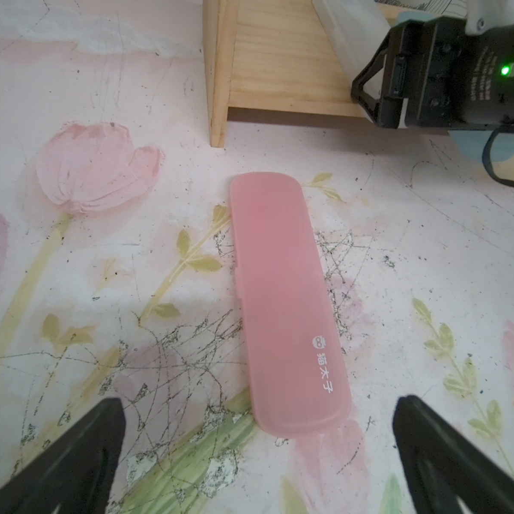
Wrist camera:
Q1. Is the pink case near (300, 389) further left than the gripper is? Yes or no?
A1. No

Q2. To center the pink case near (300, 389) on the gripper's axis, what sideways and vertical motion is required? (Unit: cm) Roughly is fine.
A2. Right by 3 centimetres, then down by 9 centimetres

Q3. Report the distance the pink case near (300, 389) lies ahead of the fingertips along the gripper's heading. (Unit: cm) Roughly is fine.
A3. 8 centimetres

